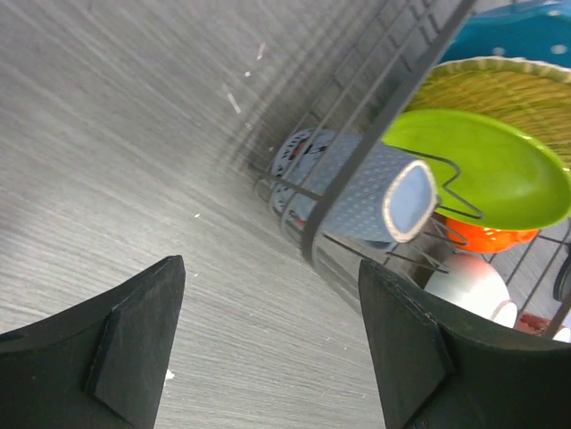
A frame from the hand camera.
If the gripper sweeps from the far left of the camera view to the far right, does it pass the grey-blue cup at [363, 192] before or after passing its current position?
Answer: After
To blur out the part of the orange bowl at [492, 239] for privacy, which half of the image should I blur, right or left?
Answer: Right
